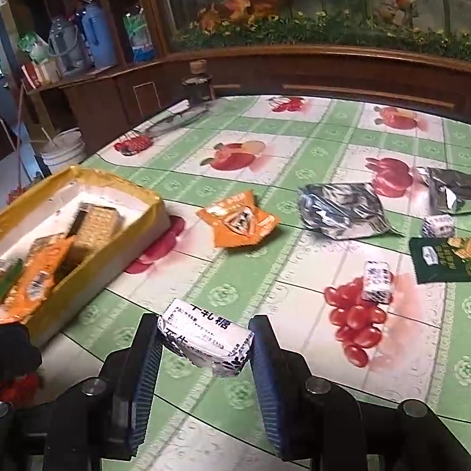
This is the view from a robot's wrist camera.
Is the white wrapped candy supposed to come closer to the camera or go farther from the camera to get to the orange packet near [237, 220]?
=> Farther.
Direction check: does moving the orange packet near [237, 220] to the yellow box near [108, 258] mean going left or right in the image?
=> Left.
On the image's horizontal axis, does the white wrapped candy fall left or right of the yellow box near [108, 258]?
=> Right.
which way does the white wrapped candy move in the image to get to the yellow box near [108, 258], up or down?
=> Up.
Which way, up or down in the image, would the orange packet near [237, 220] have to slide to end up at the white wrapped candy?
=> Down.
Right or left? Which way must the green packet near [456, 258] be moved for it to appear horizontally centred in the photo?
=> Left.
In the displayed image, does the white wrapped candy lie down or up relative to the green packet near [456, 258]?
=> Down.
